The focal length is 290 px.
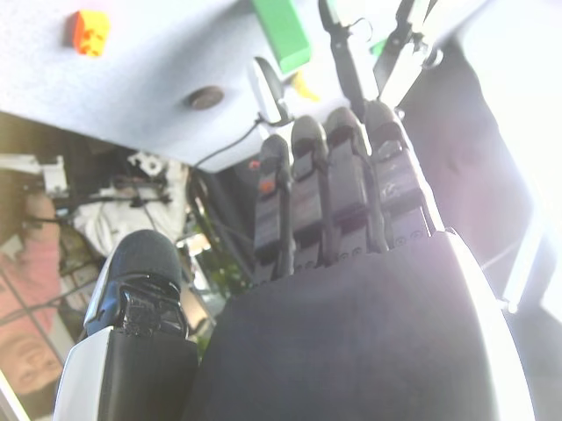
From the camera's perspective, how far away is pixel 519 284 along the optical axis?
1.988ft

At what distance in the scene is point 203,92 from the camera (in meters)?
0.332

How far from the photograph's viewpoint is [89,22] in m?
0.175

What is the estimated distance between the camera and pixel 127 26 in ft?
0.662

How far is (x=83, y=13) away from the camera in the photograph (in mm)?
173

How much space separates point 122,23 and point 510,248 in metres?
0.776

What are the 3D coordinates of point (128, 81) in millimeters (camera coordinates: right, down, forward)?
(-154, -128, 258)

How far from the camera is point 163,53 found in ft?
0.805

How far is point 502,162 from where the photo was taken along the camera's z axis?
0.637m

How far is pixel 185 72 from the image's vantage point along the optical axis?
0.936 ft

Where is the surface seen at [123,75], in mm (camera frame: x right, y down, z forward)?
(-153, -128, 248)

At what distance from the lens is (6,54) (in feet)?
0.574

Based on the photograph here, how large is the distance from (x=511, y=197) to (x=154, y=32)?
72.3cm

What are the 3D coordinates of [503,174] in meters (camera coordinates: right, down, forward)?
(0.452, -0.111, 0.641)
